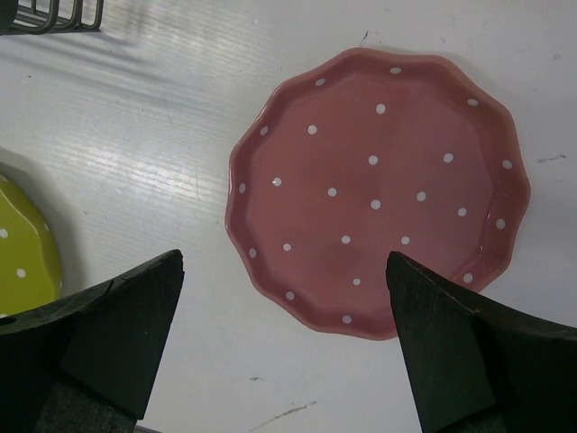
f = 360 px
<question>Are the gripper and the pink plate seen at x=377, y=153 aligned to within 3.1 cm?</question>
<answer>no</answer>
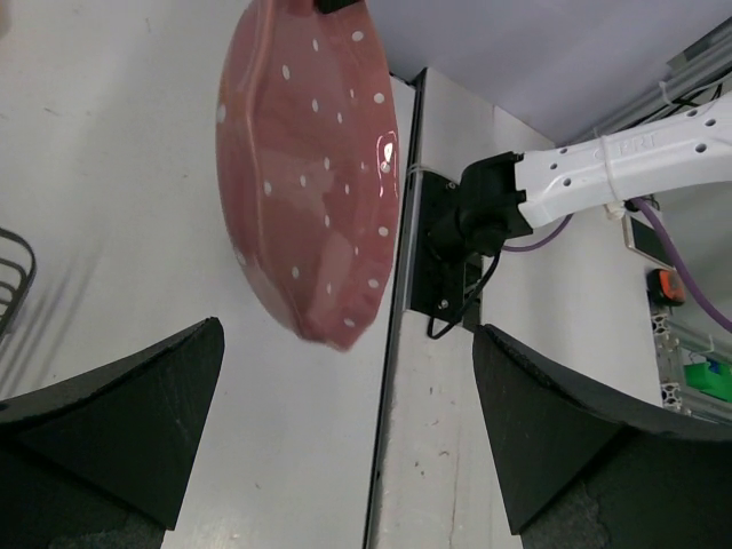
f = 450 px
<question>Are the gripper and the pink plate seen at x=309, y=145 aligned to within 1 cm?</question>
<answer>no</answer>
